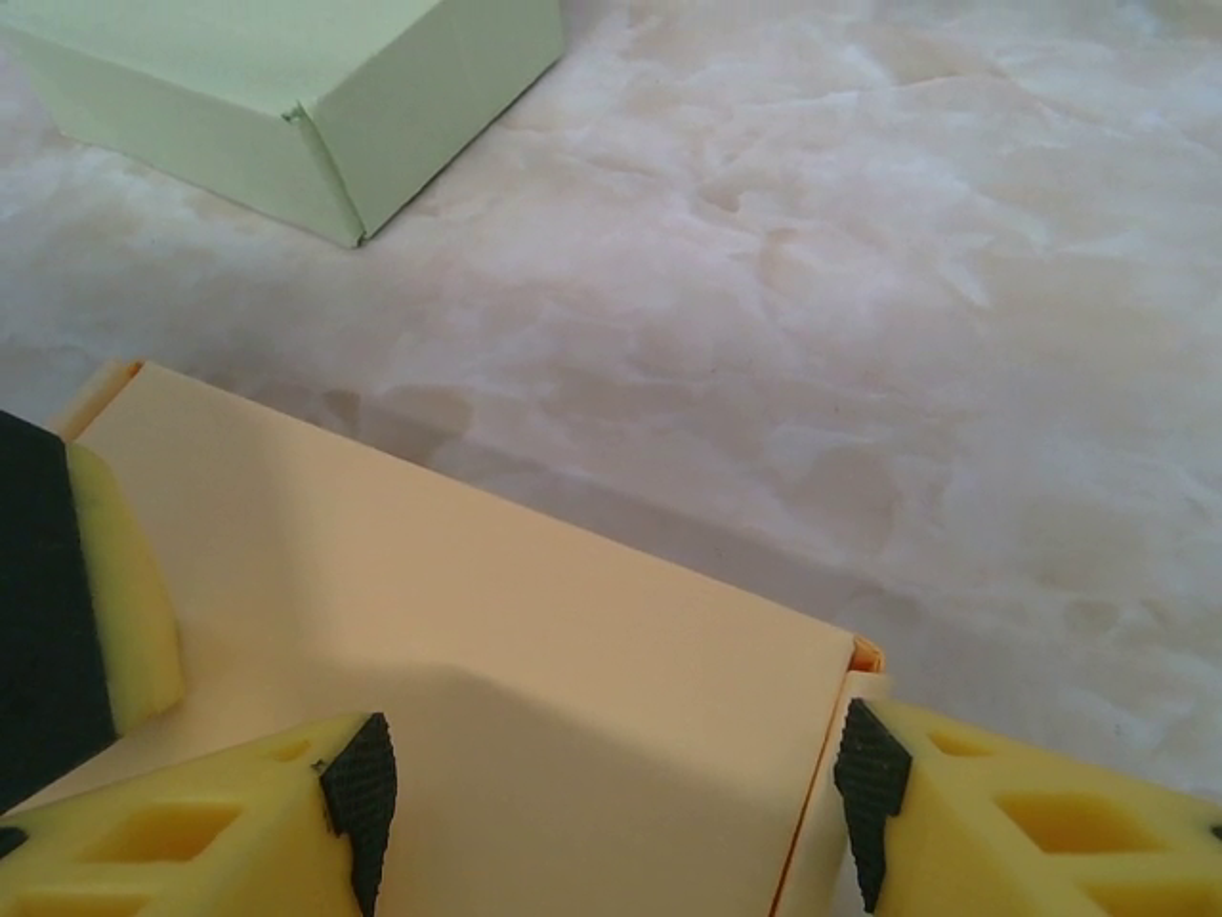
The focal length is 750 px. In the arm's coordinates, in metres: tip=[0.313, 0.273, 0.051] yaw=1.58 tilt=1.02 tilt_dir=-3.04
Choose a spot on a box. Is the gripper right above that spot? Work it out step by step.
Box: pixel (316, 113)
Spot straight below the gripper: (617, 751)
Error right in the image ≈ -0.074 m
Error up in the image ≈ 0.151 m
Image right, in the arm's axes = (cos(yaw), sin(yaw)) = (cos(1.58), sin(1.58)) = (-0.009, 1.000)
Image up, in the arm's axes = (-sin(yaw), cos(yaw)) = (-1.000, -0.009)
Move = error right * image right + error up * image up = -0.074 * (-0.009, 1.000) + 0.151 * (-1.000, -0.009) = (-0.150, -0.075) m
Goal = tip + move = (0.313, 0.273) + (-0.150, -0.075) = (0.163, 0.198) m
Distance to move = sqrt((-0.150)^2 + (-0.075)^2) = 0.168 m
Lined up (within 0.02 m)? 0.168 >= 0.02, so no
